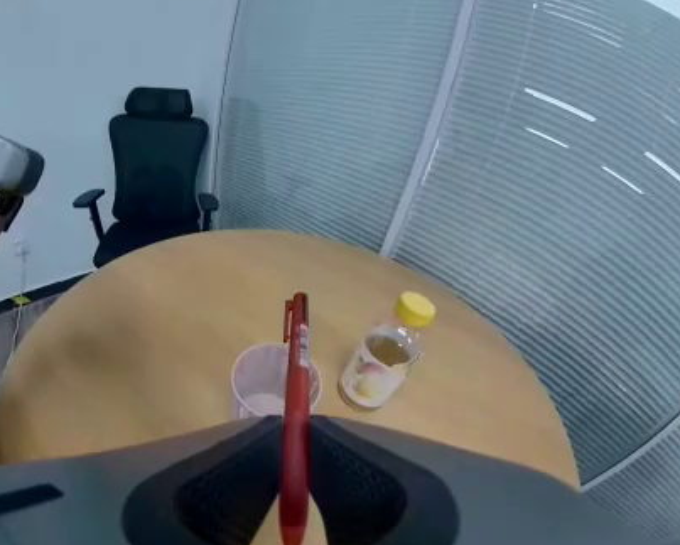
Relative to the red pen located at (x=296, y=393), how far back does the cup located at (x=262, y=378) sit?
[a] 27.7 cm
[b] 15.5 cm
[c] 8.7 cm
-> b
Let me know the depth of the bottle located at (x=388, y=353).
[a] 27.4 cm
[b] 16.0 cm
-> a
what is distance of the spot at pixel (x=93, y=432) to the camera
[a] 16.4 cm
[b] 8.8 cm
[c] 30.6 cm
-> a
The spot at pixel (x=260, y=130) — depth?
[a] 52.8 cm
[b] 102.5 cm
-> b
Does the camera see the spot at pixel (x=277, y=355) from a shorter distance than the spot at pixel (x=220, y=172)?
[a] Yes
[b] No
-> a
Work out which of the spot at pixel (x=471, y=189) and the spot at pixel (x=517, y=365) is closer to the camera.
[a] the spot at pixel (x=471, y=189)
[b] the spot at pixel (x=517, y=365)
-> b
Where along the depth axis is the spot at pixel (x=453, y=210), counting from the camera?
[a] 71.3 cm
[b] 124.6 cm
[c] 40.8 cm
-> a
